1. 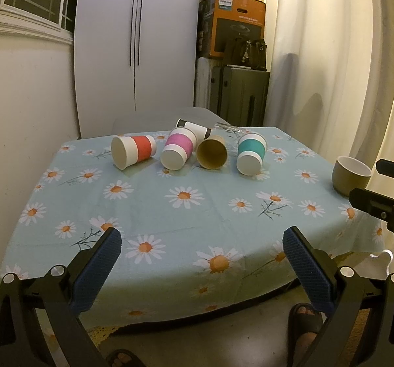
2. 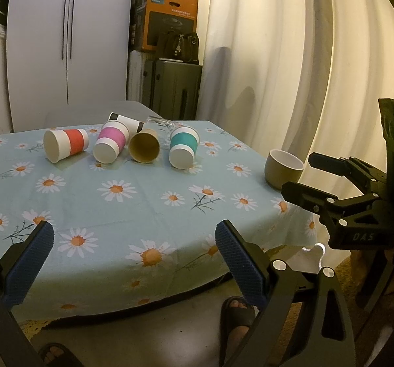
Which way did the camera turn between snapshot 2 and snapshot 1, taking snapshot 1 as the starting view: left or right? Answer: right
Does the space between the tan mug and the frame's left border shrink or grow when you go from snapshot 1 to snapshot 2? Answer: shrink
